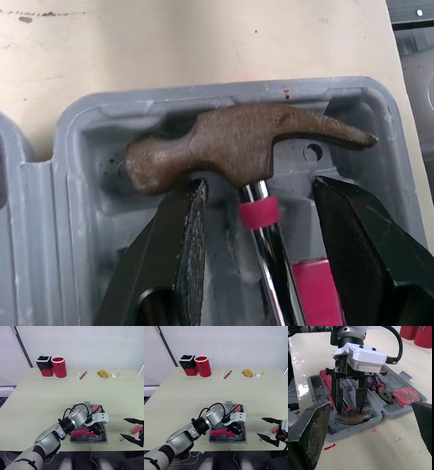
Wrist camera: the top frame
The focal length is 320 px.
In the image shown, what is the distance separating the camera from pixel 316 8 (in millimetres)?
133

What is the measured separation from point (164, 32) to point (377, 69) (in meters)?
0.091

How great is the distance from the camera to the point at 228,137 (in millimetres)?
92

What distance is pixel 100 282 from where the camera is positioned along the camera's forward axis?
0.092 m

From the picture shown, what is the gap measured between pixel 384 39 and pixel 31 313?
16.3cm

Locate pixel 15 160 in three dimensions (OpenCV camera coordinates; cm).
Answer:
(-5.5, -0.1, 8.9)

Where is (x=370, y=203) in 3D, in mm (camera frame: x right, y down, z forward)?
(38, 10, 77)

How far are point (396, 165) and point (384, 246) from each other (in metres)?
0.057

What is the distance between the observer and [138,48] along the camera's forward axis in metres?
0.118

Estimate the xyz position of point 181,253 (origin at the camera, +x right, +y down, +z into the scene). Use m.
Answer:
(-0.007, 0.018, 0.066)

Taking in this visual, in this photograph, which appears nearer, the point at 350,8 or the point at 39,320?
the point at 39,320

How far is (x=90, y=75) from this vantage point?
0.114m

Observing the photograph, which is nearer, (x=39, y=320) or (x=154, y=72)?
(x=39, y=320)

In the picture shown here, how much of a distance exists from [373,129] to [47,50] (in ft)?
0.390

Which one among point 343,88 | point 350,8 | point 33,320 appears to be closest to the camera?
point 33,320

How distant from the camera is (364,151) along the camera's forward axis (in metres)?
0.114

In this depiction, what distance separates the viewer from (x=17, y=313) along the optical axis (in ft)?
0.279

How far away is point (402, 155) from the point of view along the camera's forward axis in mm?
109

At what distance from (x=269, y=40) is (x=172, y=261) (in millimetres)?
99

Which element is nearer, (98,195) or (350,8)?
(98,195)

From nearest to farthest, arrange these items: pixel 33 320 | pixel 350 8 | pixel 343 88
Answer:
pixel 33 320, pixel 343 88, pixel 350 8

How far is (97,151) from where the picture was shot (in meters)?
0.099

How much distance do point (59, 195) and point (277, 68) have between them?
0.090 m
